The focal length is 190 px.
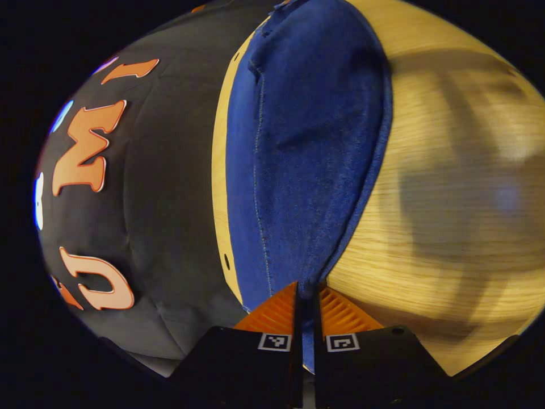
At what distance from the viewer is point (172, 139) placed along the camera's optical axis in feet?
2.16

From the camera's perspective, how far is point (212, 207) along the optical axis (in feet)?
2.46

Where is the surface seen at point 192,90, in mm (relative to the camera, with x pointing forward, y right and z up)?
(667, -434, 631)

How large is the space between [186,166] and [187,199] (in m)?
0.15

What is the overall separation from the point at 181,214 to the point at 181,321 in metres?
0.55

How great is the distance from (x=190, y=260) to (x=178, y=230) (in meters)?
0.15

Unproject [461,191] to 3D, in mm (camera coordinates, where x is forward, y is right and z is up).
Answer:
(45, 80, 7)

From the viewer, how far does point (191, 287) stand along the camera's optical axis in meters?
0.67

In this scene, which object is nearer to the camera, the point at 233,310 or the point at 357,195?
the point at 357,195

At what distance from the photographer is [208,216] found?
0.74m

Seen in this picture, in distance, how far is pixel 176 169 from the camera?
0.67 m

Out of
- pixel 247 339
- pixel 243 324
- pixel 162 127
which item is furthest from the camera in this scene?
pixel 162 127

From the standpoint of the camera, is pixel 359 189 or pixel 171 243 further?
pixel 171 243

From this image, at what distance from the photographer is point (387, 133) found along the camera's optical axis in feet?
0.26

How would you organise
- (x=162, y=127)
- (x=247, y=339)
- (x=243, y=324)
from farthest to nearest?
(x=162, y=127) → (x=243, y=324) → (x=247, y=339)

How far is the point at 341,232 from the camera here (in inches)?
4.40

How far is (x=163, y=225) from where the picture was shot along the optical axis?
0.64 meters

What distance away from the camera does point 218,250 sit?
29.83 inches

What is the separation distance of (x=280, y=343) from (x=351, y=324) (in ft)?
0.15

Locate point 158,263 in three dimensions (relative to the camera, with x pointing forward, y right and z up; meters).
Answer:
(0.605, -0.486, -0.266)

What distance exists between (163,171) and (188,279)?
0.51m

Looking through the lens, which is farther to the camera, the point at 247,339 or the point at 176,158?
the point at 176,158

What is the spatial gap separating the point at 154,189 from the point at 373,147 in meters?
0.76
